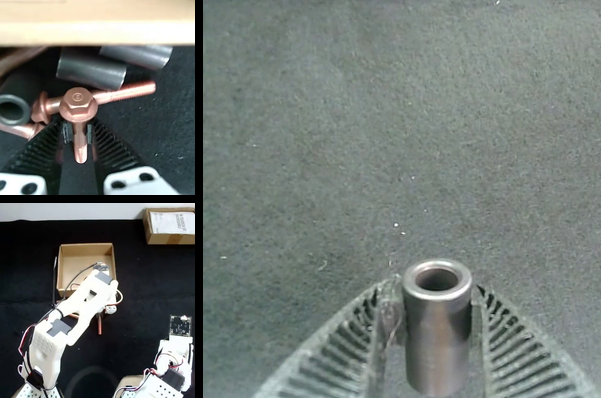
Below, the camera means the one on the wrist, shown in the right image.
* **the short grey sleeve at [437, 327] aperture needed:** 2 cm.
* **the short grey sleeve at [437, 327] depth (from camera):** 12 cm.
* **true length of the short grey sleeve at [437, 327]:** 4 cm.
